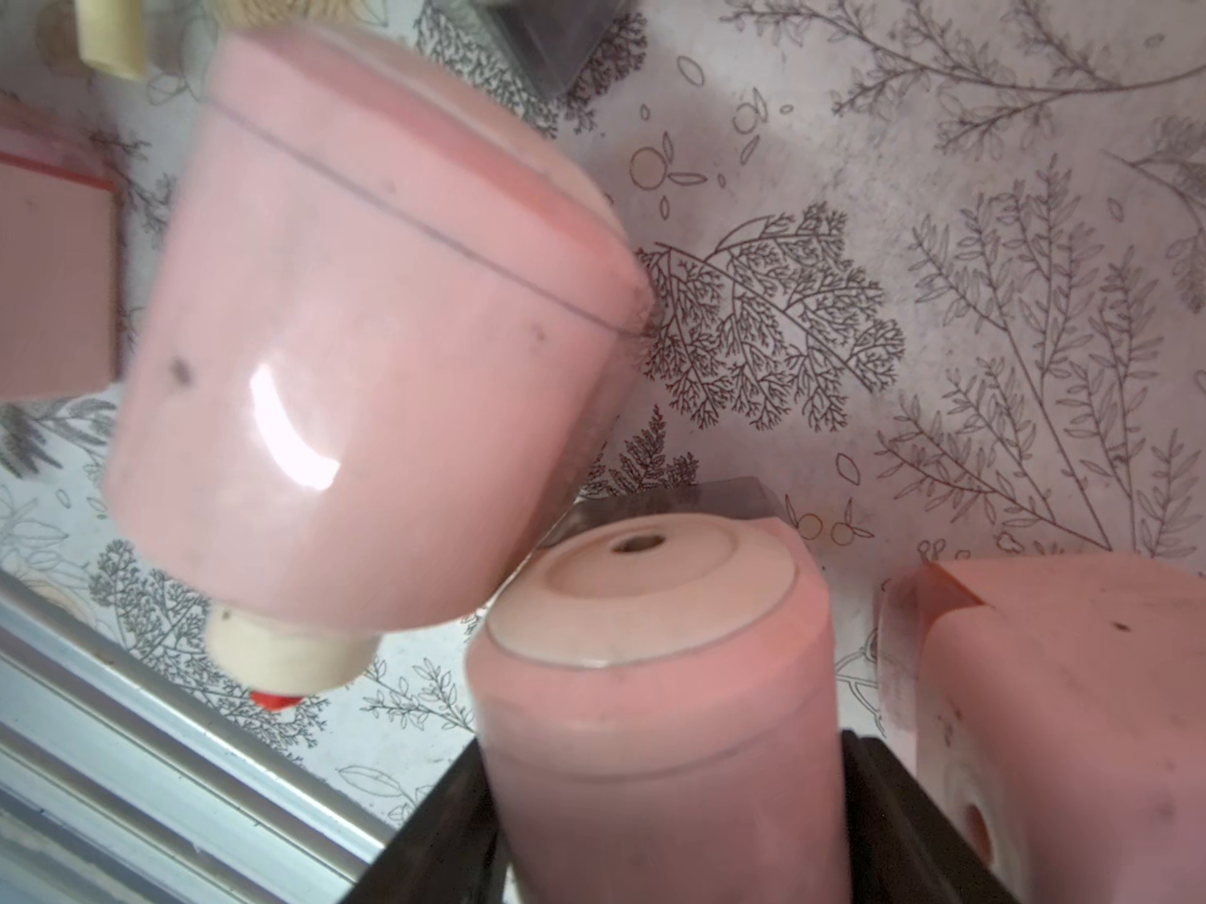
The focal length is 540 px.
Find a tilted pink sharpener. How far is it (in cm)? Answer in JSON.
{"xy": [367, 331], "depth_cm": 5.6}
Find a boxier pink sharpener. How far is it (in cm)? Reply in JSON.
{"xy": [1154, 746], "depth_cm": 7.4}
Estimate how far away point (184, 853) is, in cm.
17.6
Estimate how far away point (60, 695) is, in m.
0.168
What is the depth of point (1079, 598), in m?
0.112
